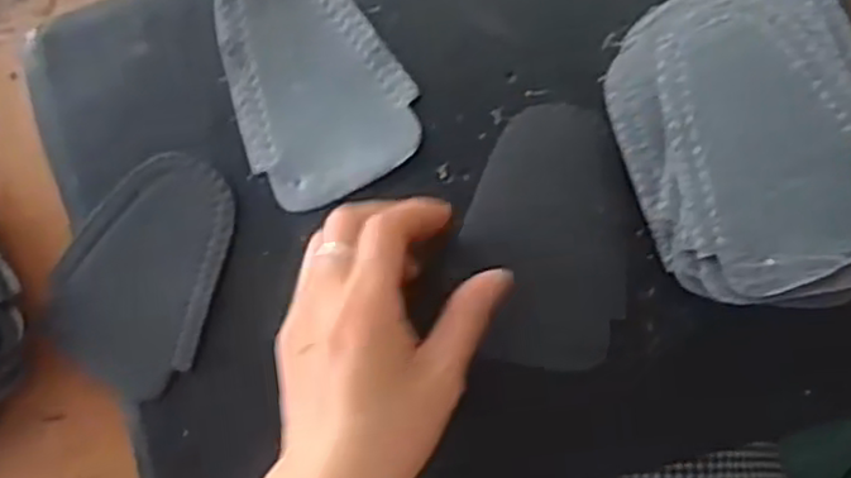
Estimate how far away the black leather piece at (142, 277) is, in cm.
43.2
